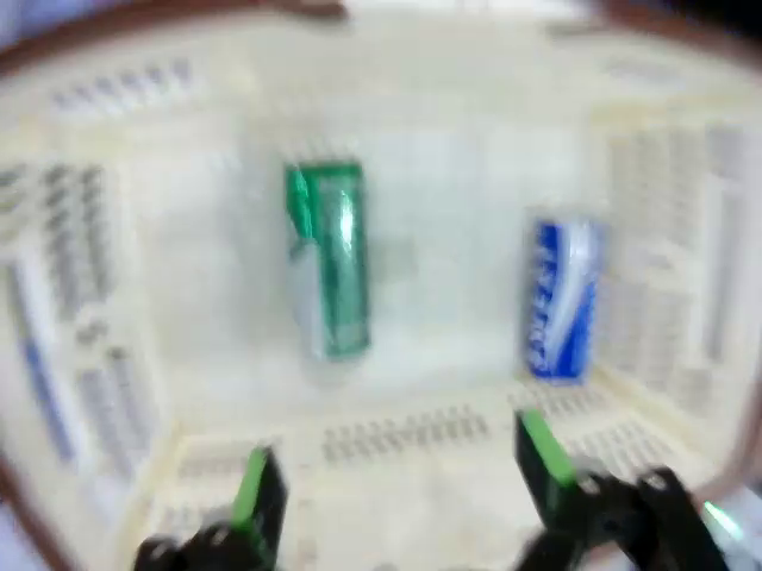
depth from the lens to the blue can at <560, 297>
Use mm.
305
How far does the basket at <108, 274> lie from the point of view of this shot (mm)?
234
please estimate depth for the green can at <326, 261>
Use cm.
26.6
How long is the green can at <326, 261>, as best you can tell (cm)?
12.7
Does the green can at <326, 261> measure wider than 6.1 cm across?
no
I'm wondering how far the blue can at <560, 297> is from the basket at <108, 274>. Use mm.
313
